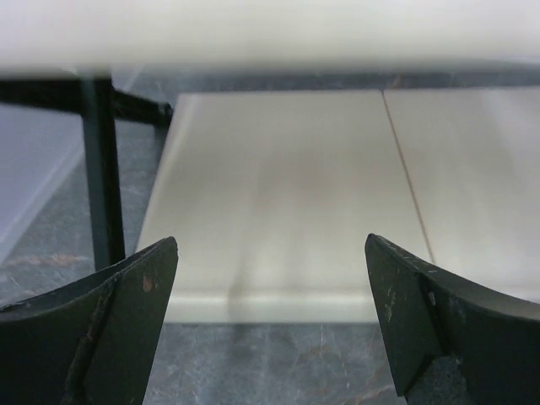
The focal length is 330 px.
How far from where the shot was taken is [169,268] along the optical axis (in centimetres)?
13.9

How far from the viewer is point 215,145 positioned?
1.081 feet

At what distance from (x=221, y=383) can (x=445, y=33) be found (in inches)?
9.20

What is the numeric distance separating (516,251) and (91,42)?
0.971 feet

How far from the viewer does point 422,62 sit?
85mm

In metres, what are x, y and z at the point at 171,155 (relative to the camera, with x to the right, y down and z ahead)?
(-0.100, -0.047, 0.321)

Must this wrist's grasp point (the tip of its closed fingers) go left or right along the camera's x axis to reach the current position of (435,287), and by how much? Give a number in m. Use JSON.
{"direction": "right", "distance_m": 0.045}

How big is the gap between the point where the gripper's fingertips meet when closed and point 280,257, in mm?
107

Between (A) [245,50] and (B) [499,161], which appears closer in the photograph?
(A) [245,50]

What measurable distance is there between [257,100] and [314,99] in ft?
0.21

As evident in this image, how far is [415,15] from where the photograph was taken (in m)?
0.08

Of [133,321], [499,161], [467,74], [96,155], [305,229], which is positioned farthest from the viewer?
[467,74]

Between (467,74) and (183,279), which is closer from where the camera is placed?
(183,279)

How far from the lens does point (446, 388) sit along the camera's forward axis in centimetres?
8.2

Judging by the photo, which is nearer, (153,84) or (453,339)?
(453,339)

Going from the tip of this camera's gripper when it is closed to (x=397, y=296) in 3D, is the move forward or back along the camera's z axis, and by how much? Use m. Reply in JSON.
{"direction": "back", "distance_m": 0.037}

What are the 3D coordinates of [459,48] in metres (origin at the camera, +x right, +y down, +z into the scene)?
(0.046, -0.039, 0.082)

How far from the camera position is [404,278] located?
0.350 feet

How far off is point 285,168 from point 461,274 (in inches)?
6.59

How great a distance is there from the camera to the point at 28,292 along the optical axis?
0.883 feet

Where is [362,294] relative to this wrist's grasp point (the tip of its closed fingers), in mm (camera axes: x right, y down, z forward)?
(64, 45, 85)

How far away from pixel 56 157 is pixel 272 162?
0.817 feet

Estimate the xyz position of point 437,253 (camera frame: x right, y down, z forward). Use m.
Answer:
(0.124, 0.038, 0.252)

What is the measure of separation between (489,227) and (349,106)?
18.3 cm

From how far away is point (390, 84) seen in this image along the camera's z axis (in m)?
0.43

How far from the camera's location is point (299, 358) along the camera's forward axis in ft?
0.77

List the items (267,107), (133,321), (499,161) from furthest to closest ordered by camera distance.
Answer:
(267,107)
(499,161)
(133,321)
